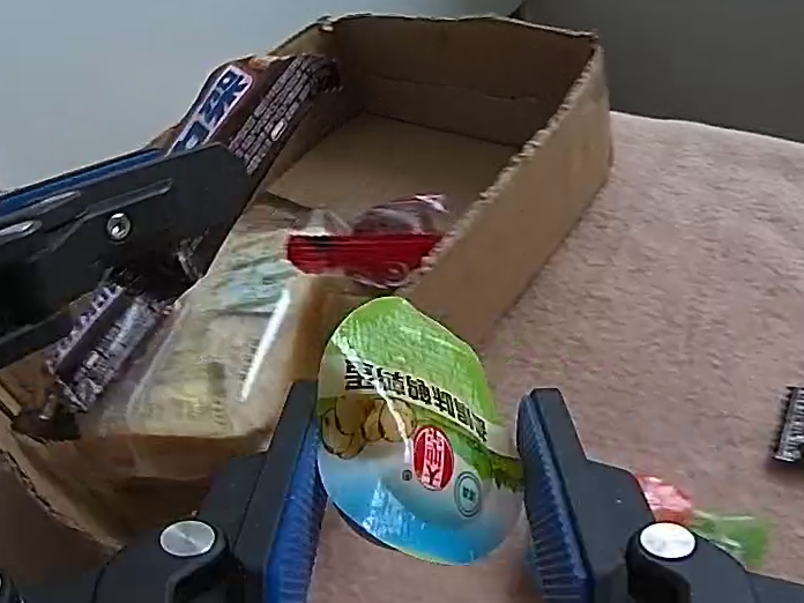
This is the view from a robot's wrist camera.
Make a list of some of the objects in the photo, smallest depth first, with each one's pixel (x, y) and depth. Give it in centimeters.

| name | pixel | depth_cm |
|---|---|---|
| red clear snack packet | [667, 501] | 17.6 |
| red clear snack packet | [386, 244] | 21.8 |

